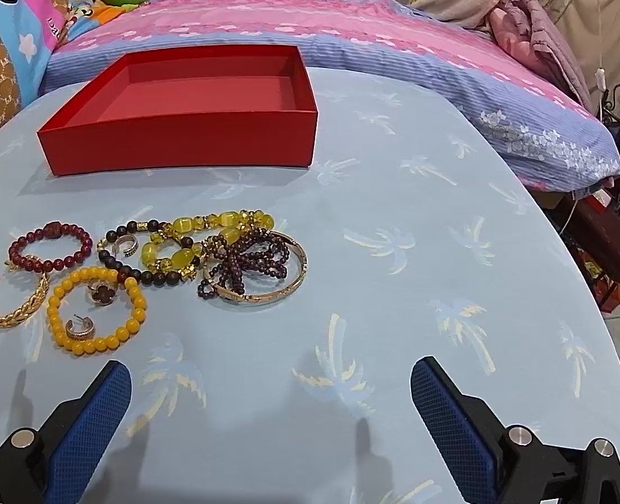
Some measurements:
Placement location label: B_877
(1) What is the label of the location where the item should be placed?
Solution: The item should be placed at the location labelled B_877.
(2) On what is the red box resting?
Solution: The light blue palm-patterned surface
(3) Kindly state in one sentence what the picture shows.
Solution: The picture shows a robotic or hand-held gripper facing a patterned surface on which assorted jewellery lies in front of an open box.
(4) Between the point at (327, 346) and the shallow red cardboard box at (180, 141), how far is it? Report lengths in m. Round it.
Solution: The segment joining the shallow red cardboard box at (180, 141) and the point at (327, 346) has a length of 0.19 m.
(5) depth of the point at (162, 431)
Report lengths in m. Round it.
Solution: The estimated depth of the point at (162, 431) from the camera is 0.14 m.
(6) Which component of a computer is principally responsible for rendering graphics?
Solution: The graphics processing unit (GPU)
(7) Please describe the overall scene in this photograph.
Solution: A light blue surface with a palm tree pattern holds an open red box and a group of bracelets and other jewellery. Two gripper fingers with blue pads extend into the view from the bottom edge. Behind the surface is a bed covered with pink and purple fabric.
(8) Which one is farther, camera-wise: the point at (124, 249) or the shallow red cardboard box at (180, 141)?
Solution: Given the point at (124, 249) and the shallow red cardboard box at (180, 141), the farther one from the lens is the shallow red cardboard box at (180, 141).
